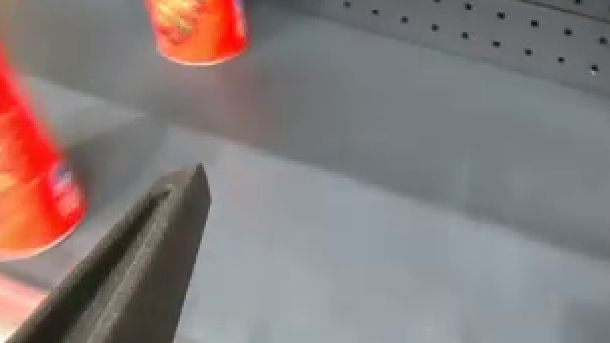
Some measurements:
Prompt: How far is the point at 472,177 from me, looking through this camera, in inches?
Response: It's roughly 17.2 inches from the lens.

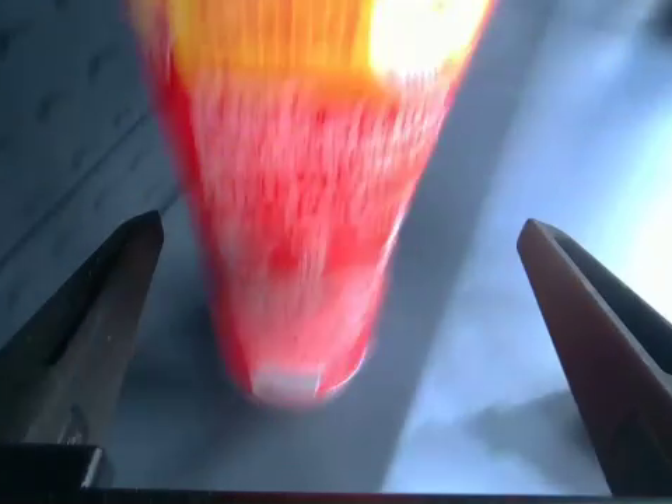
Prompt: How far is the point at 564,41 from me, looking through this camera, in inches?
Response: It's roughly 15.0 inches from the lens.

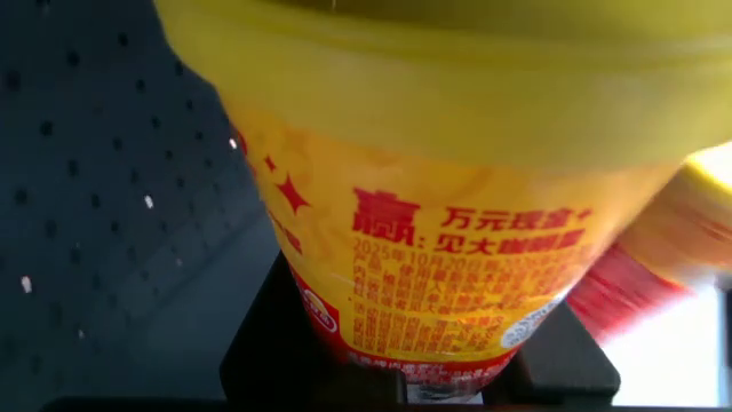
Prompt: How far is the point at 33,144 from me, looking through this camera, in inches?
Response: It's roughly 6.7 inches from the lens.

